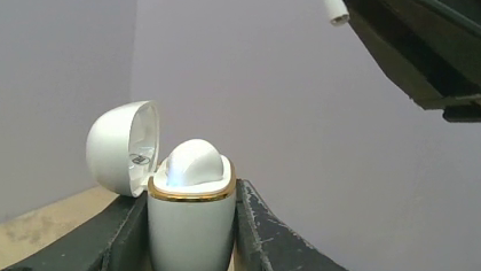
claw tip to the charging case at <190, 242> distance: 4.2 cm
